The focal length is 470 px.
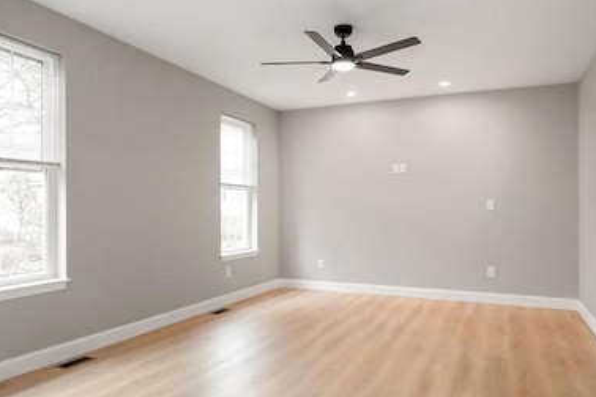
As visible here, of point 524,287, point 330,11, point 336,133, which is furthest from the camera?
point 336,133

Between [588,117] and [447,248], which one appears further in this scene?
[447,248]

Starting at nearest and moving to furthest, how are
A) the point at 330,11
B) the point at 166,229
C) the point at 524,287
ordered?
the point at 330,11 < the point at 166,229 < the point at 524,287

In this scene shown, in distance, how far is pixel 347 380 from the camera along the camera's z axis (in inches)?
127

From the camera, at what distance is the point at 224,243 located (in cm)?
592

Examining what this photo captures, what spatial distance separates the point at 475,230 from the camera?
5905 mm

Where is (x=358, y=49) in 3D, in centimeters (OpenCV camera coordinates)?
(57, -139, 445)

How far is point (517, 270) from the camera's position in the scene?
570cm

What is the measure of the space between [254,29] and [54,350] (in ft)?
9.80

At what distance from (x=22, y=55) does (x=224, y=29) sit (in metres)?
1.53

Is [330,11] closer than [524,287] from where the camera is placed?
Yes

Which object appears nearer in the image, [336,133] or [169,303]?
[169,303]

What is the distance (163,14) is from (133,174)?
1438 millimetres

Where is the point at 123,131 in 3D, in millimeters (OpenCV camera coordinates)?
(-1558, -598, 4249)

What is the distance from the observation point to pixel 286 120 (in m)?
7.03

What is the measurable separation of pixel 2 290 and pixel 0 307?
0.39 feet

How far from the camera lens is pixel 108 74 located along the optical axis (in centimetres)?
412

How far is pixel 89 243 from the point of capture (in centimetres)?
390

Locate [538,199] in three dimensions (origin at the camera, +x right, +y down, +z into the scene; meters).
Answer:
(2.87, 0.01, 5.63)

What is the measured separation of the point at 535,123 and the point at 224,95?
3757 millimetres

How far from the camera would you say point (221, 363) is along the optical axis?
3594mm

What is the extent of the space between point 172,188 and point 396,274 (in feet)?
10.4

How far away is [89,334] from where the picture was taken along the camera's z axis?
389 cm
